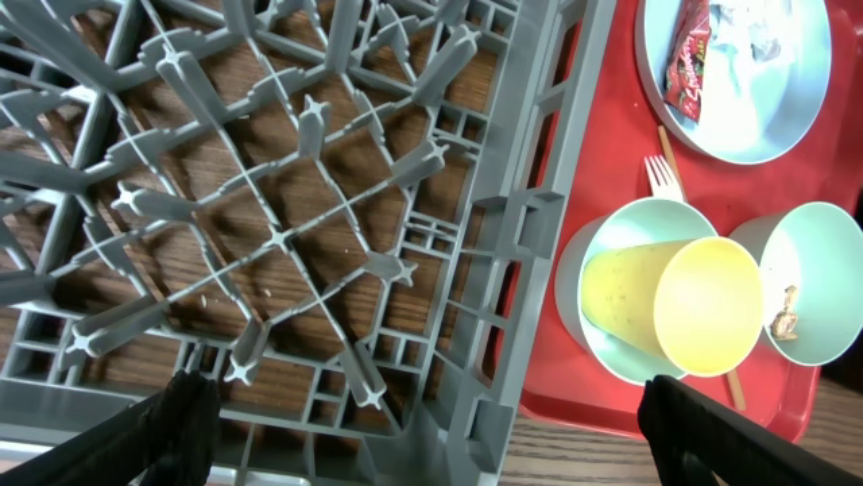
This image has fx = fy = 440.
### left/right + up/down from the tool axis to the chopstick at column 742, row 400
right 25.6 cm and down 20.0 cm

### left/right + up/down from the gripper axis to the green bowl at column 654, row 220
right 15.1 cm and down 4.3 cm

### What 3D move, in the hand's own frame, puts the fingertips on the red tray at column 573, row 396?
right 10.2 cm, down 16.4 cm and forward 16.3 cm

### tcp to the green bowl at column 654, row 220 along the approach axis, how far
20.2 cm

